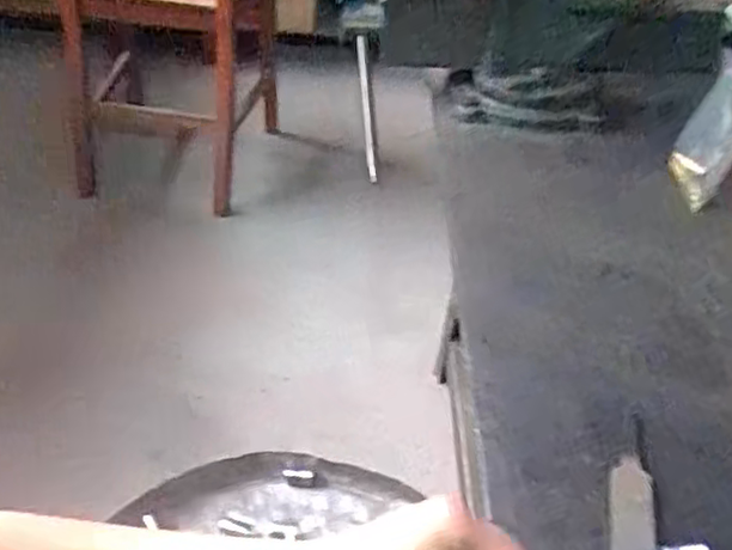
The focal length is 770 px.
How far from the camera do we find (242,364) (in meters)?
1.426

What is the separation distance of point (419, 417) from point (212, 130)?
0.847 m

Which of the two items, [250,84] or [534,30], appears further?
[250,84]

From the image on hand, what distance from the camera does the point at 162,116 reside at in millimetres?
1754

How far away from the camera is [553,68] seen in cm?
88.2

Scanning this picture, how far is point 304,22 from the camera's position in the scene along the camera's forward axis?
2.236m

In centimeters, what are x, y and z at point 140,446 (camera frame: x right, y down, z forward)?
(-40.3, 30.7, 136.8)

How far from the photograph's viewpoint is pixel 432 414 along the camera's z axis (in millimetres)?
1368

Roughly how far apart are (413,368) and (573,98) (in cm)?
64.6

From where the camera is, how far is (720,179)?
80.0 centimetres

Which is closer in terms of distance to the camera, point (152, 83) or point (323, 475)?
point (323, 475)

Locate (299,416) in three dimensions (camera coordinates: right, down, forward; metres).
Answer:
(-0.120, 0.255, 1.390)

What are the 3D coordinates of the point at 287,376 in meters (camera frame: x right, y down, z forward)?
(-0.143, 0.185, 1.409)

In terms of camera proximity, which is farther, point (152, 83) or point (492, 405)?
point (152, 83)

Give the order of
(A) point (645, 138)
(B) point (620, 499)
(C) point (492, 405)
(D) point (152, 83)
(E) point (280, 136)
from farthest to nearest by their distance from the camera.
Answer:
(E) point (280, 136), (D) point (152, 83), (A) point (645, 138), (C) point (492, 405), (B) point (620, 499)

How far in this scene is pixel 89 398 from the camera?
1.358 meters

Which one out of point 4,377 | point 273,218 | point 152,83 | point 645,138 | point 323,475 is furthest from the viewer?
point 152,83

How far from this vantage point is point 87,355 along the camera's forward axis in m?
1.388

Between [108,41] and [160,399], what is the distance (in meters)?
1.039

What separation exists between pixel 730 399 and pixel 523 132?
405mm

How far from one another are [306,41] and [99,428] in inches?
55.56

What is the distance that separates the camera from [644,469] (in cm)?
52.8

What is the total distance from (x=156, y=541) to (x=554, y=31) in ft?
2.346
